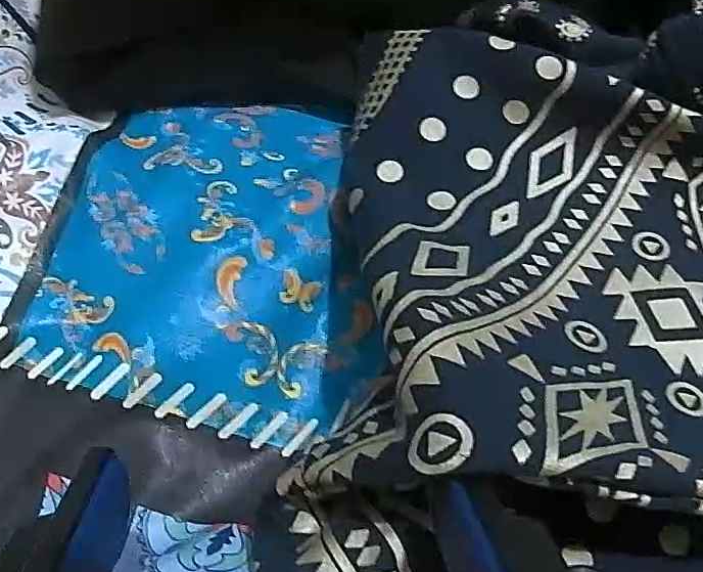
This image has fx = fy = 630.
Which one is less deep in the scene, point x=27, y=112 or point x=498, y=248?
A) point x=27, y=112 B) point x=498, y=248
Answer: B
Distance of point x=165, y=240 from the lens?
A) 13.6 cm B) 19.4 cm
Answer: B
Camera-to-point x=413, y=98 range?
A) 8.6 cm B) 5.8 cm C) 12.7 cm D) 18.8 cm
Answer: D
